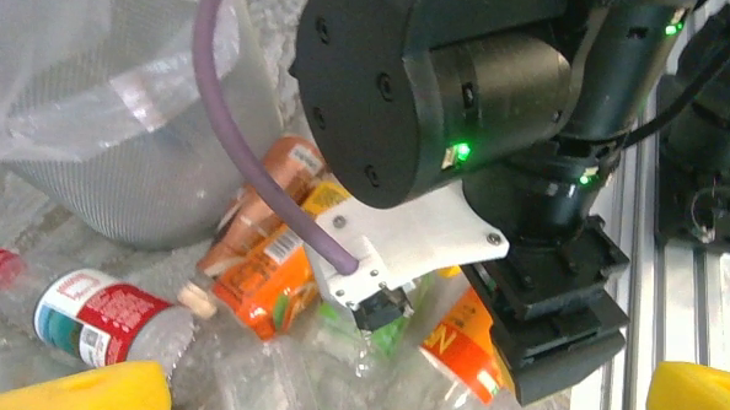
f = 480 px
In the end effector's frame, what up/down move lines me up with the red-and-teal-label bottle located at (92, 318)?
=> Down by 142 millimeters
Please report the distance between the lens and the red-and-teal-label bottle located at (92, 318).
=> 334 millimeters
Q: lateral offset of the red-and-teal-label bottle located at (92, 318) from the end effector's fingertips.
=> Left by 218 millimeters
